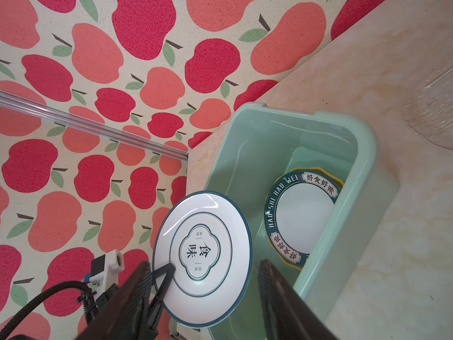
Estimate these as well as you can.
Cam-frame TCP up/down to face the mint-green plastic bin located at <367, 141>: up
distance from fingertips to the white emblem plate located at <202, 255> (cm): 22.3
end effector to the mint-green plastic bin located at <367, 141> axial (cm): 11.2
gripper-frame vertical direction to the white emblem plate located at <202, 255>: down
